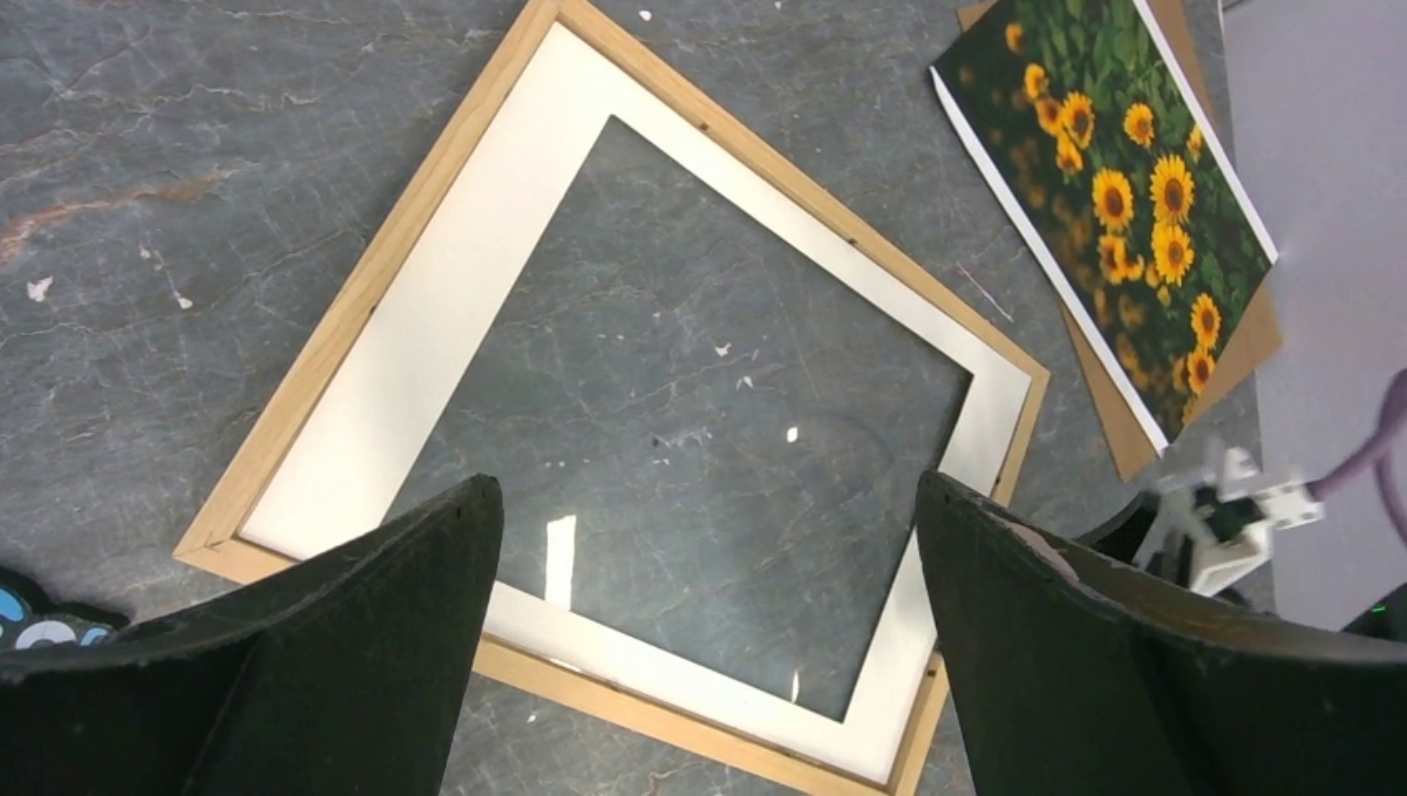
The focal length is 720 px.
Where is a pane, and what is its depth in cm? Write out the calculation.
Position in the image: (701, 410)
Edges: (609, 626), (811, 262)
Apparent span = √((811 − 609)² + (626 − 262)²) = 416 px
Physical span ≈ 25.5 cm
Distance = focal length × physical span / apparent span = 720 × 25.5 / 416 = 44.1 cm
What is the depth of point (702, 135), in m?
0.431
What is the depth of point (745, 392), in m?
0.439
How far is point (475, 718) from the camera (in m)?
0.358
